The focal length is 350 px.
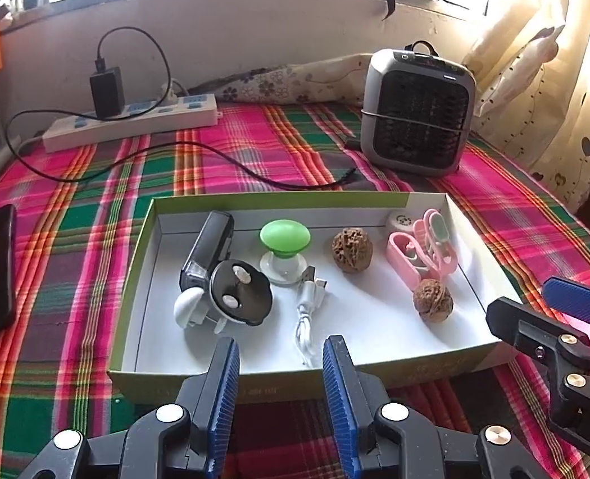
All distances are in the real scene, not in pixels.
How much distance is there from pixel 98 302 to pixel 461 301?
0.257 metres

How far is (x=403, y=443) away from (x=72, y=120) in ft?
1.764

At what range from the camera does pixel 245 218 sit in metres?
0.263

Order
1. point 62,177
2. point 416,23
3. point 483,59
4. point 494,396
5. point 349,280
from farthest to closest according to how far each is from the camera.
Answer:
point 416,23, point 483,59, point 62,177, point 349,280, point 494,396

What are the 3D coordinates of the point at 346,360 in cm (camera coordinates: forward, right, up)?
(10.0, 1.6, -3.6)

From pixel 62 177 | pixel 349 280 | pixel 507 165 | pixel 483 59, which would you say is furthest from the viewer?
pixel 483 59

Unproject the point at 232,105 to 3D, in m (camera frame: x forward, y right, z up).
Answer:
(0.512, -0.097, 0.212)

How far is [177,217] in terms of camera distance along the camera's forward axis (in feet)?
0.835

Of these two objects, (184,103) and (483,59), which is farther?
(483,59)

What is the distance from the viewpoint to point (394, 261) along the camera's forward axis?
0.248 metres

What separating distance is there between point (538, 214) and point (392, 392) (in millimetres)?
317

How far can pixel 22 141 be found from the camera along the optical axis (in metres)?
0.456

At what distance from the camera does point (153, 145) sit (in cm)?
39.3

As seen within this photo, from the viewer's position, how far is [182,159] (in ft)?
1.181

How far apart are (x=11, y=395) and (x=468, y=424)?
27.7 cm

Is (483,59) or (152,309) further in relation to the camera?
(483,59)

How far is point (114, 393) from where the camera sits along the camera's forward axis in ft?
0.528

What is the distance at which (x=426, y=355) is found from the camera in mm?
154

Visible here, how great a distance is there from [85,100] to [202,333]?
49.6 centimetres

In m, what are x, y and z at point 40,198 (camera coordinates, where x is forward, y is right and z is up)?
(0.298, -0.272, 0.048)

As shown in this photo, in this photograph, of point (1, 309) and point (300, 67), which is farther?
point (300, 67)

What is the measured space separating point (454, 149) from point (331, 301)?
0.233 metres

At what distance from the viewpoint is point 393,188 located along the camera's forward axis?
0.341 meters
